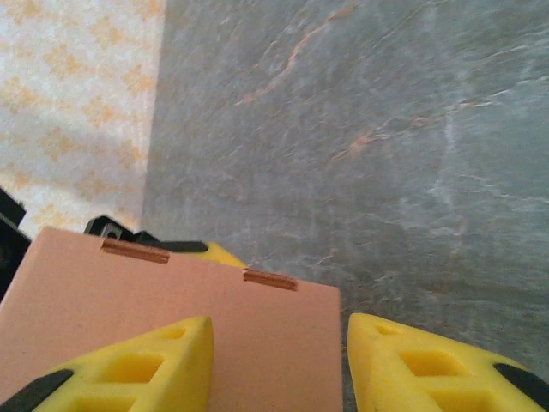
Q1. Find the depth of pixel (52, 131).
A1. About 60 cm.

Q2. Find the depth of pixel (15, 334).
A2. About 9 cm.

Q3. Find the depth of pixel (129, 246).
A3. About 10 cm.

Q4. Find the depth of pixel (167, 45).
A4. About 60 cm.

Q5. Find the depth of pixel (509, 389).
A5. About 6 cm.

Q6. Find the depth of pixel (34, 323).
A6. About 9 cm.

